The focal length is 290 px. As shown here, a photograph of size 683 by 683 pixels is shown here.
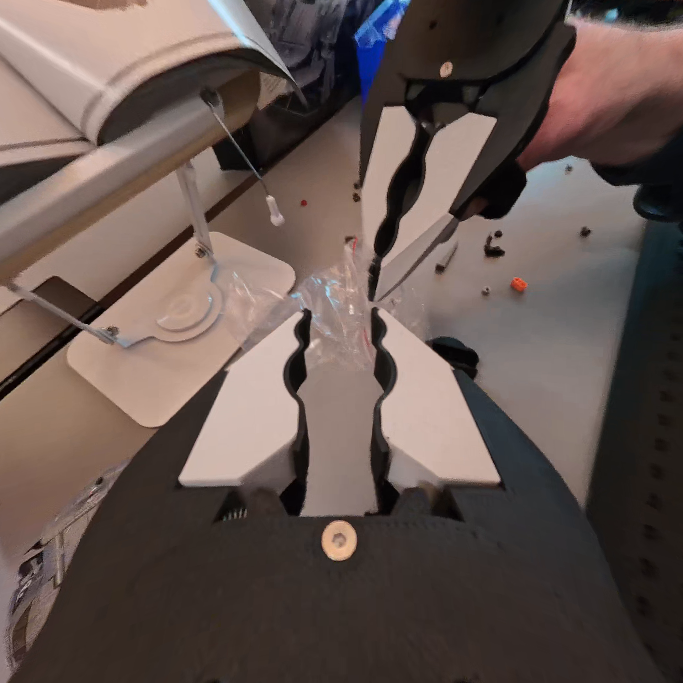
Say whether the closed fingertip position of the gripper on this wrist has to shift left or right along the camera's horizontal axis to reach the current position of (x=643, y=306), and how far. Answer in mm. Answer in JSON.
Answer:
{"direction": "right", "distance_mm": 292}

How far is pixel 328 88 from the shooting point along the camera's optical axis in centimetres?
48.9

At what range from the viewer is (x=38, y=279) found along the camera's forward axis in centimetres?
37.0

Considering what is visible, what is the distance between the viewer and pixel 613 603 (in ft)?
0.149

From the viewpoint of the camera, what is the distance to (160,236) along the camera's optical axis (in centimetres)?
39.6

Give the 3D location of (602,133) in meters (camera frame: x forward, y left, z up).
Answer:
(0.163, -0.148, 0.118)

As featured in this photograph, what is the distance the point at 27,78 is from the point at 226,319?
0.204m

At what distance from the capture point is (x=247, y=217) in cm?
40.3

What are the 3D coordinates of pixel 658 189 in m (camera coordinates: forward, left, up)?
(0.230, -0.255, 0.122)

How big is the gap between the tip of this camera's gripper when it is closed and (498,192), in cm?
10.6

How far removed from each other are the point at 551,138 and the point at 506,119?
0.044m

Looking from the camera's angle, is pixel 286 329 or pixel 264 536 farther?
pixel 286 329

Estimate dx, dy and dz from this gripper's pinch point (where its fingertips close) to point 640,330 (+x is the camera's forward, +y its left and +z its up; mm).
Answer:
(113, -276, -5)

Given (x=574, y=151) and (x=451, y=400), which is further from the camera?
(x=574, y=151)

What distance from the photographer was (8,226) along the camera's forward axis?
0.141m

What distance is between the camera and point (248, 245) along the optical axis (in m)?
0.375

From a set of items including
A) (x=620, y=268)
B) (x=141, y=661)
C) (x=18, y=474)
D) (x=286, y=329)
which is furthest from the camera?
(x=620, y=268)

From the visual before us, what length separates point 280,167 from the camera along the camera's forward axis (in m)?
0.457

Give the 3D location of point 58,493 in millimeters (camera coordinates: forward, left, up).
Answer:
(244, 241, -130)

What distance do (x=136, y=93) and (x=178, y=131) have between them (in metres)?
0.031

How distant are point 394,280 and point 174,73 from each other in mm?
169

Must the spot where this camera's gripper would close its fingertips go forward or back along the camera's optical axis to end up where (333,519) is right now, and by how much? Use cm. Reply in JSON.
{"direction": "back", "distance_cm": 9.9}

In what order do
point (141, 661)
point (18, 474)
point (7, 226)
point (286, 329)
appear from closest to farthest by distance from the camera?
1. point (141, 661)
2. point (286, 329)
3. point (7, 226)
4. point (18, 474)

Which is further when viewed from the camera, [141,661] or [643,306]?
[643,306]

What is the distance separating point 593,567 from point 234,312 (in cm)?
32.0

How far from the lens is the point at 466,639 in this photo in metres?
0.039

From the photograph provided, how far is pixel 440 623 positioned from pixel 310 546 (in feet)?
0.070
